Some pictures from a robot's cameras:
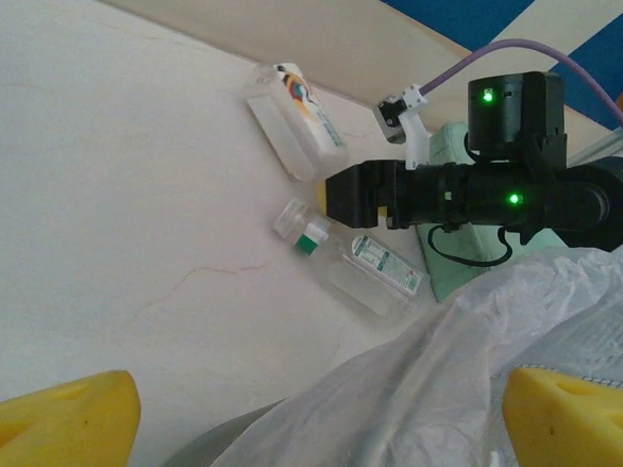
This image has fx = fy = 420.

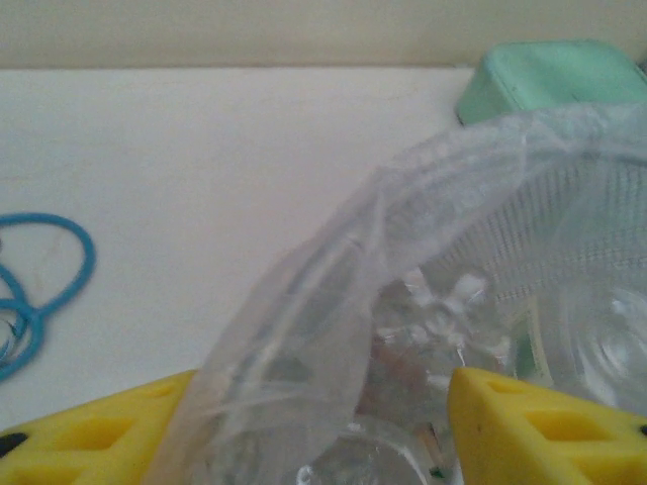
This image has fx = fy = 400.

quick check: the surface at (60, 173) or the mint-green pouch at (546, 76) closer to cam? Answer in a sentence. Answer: The surface at (60, 173) sits closer.
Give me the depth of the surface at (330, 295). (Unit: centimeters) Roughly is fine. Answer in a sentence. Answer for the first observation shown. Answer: I'd estimate 43 cm.
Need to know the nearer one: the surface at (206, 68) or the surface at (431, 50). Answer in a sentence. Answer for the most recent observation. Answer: I'd say the surface at (206, 68).
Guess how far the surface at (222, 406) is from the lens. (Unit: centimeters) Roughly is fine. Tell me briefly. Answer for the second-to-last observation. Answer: Approximately 33 cm.
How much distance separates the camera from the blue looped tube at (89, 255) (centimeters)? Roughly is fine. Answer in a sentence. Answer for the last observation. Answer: It's roughly 37 cm from the lens.
